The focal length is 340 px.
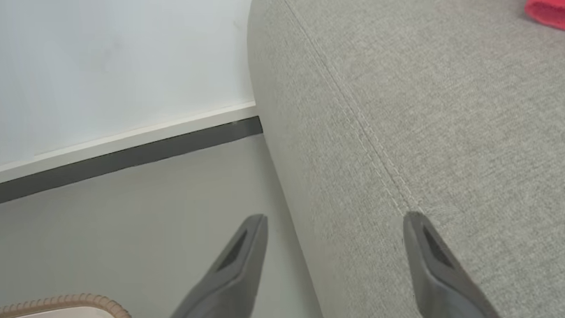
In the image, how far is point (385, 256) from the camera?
0.515 feet

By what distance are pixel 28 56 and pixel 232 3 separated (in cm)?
28.0

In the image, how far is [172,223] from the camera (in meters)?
0.571

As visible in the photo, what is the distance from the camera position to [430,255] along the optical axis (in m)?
0.084

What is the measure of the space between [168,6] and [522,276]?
542 mm

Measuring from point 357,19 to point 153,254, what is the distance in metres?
0.446

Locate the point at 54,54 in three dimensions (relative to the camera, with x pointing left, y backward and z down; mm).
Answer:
(302, -540, -136)

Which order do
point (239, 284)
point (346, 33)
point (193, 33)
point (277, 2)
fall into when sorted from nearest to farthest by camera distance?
point (239, 284) → point (346, 33) → point (277, 2) → point (193, 33)

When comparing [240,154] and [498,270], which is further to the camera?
[240,154]

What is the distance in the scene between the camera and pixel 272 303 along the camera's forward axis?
44.2 cm

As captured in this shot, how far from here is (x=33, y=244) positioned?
0.586 m

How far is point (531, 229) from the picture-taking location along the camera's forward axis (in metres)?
0.117

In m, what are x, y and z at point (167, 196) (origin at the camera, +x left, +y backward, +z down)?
(0.190, -0.615, 0.065)

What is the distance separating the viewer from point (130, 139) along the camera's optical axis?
63.8 cm

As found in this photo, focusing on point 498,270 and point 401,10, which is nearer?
point 498,270

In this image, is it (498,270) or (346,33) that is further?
(346,33)

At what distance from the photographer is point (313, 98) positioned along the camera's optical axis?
24.6 centimetres

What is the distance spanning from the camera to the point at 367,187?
0.180 m

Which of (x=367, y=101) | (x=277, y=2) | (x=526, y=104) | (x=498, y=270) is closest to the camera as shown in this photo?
(x=498, y=270)

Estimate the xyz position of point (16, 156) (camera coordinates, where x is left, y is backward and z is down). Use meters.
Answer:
(0.418, -0.620, 0.001)

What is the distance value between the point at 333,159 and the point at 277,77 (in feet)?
0.407

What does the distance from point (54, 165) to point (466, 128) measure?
0.669 metres

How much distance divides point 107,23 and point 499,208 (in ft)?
1.798
